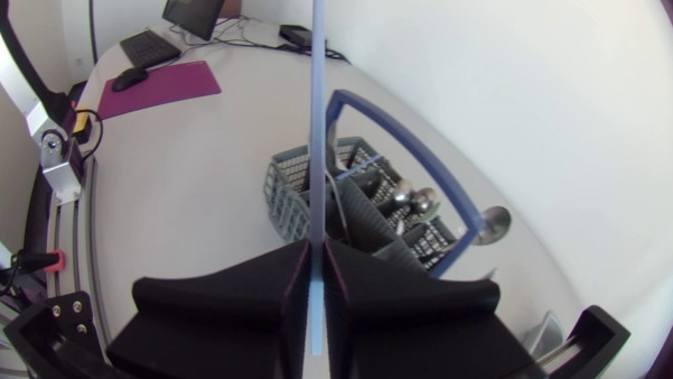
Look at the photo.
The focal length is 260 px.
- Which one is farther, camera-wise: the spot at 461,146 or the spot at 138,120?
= spot at 461,146
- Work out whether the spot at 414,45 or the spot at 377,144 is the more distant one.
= spot at 414,45
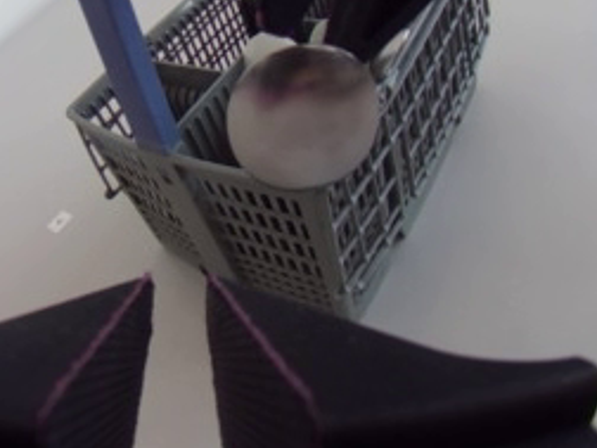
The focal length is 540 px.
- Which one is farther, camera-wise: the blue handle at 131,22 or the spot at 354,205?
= spot at 354,205
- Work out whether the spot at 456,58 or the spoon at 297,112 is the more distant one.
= spot at 456,58
